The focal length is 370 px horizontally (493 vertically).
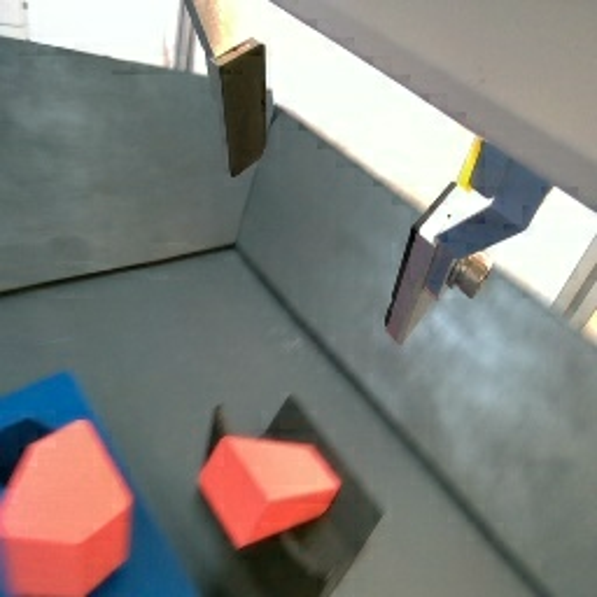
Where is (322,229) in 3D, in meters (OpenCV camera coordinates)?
(0.047, -0.081, 0.550)

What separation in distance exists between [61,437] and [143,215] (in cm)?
32.9

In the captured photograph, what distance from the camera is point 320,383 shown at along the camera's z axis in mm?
453

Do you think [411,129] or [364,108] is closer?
[411,129]

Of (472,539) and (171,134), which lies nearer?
(472,539)

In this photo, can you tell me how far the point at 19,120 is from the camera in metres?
0.40

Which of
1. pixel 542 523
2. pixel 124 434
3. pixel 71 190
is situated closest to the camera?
pixel 124 434

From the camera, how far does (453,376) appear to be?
17.04 inches

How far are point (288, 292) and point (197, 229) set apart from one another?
0.15 m

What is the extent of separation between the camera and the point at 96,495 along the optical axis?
18.5cm

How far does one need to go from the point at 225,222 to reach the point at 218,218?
0.01 m

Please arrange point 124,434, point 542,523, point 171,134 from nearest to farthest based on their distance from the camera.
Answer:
point 124,434, point 542,523, point 171,134

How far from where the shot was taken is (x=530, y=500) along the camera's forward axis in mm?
374

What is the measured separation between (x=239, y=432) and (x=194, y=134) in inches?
13.87

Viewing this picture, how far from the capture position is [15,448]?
25.8 centimetres

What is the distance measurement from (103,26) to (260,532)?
0.98 metres

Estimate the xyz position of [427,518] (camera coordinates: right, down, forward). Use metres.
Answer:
(0.140, 0.167, 0.371)

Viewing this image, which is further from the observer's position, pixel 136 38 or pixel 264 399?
pixel 136 38

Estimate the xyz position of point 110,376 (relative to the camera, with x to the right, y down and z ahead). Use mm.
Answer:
(-180, 57, 362)

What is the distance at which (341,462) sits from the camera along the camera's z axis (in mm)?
335

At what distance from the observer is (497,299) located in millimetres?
448

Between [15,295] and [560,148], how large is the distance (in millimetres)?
476

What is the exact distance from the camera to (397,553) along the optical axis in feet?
1.10
